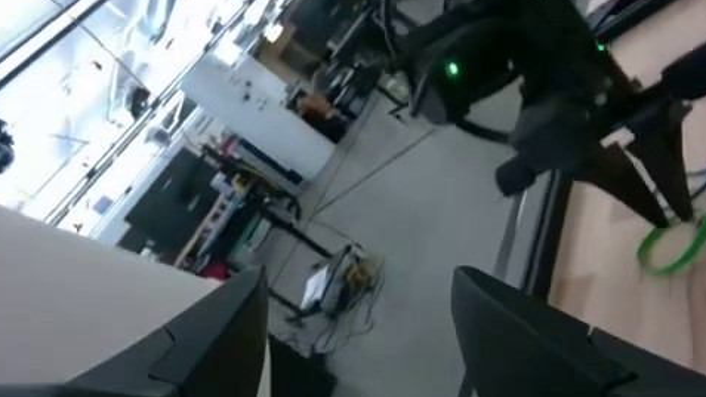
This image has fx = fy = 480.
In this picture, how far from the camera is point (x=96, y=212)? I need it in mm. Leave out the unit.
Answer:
4409
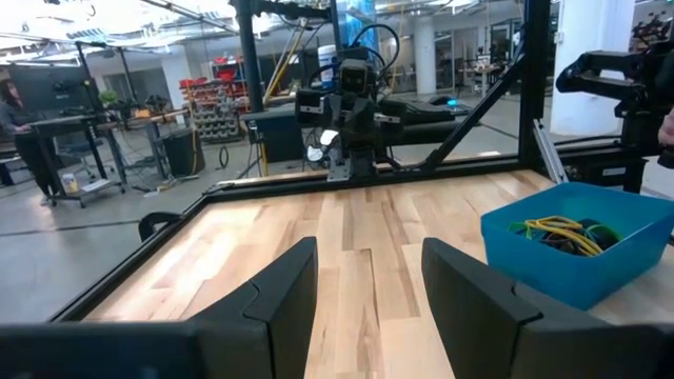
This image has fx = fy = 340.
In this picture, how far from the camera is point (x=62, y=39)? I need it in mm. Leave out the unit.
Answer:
3345
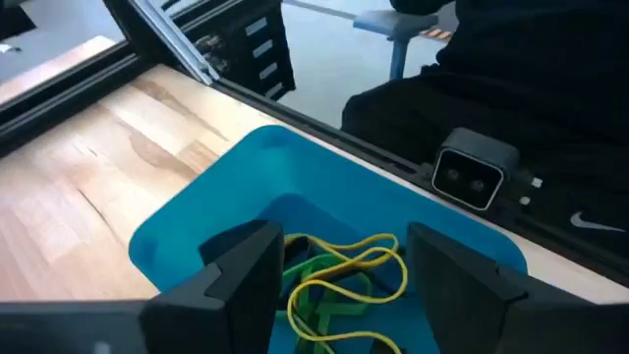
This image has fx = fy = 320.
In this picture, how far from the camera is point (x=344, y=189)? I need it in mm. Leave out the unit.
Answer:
225
